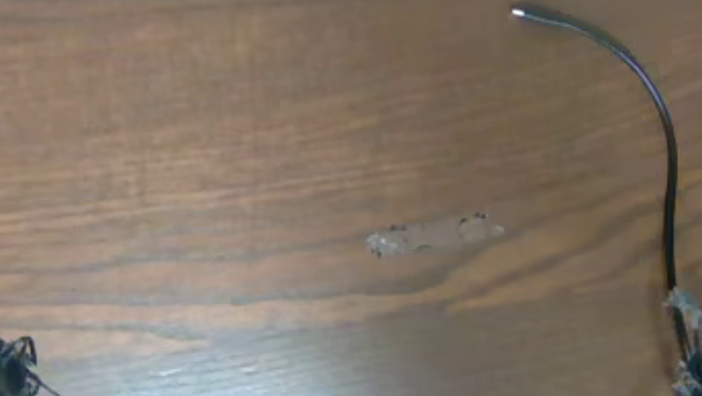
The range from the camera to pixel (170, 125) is 39 centimeters.
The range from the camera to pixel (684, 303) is 40 centimeters.
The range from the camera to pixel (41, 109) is 39 centimeters.
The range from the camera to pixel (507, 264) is 40 centimeters.
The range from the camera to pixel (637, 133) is 41 centimeters.
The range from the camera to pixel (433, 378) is 40 centimeters.
